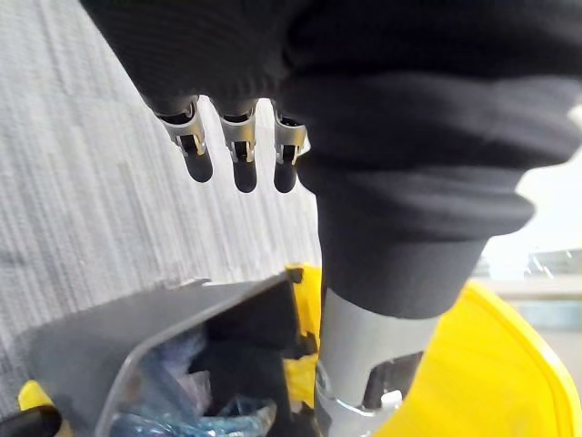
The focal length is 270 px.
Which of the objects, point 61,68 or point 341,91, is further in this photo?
point 61,68

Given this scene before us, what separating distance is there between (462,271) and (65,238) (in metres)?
0.615

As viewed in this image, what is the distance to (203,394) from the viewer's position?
1.620 feet

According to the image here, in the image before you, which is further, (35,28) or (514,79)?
(35,28)

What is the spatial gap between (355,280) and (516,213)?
0.140 ft

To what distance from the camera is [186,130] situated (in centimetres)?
13.2

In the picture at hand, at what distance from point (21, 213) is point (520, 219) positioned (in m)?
0.628

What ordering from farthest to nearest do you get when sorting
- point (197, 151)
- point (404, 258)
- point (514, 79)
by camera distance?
point (197, 151) → point (404, 258) → point (514, 79)

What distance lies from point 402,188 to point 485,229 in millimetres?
25

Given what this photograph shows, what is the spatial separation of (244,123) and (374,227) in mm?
96

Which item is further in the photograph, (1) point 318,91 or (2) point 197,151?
(2) point 197,151

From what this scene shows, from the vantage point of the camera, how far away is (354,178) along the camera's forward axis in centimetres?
6.2

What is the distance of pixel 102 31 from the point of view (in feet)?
0.204

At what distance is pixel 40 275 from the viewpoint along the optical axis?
45.6 centimetres

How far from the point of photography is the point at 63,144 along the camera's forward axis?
496 mm

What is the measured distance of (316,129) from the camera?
0.064 m

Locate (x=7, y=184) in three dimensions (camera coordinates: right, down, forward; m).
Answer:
(-0.462, -0.066, 0.432)

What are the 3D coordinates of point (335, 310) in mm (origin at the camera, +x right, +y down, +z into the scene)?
(12, 28, 92)

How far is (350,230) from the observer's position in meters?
0.072

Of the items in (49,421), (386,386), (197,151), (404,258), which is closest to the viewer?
(404,258)

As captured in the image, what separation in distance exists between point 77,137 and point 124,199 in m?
0.135

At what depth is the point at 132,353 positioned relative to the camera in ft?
0.786

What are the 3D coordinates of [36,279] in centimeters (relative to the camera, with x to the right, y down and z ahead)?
(-43.2, 8.9, 45.1)
